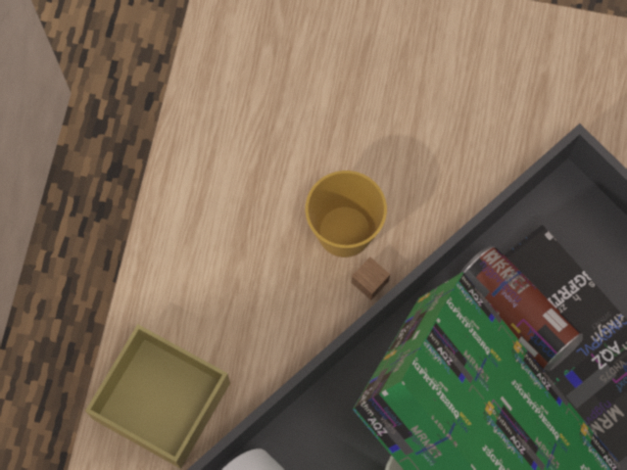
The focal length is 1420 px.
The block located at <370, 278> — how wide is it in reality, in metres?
0.03 meters

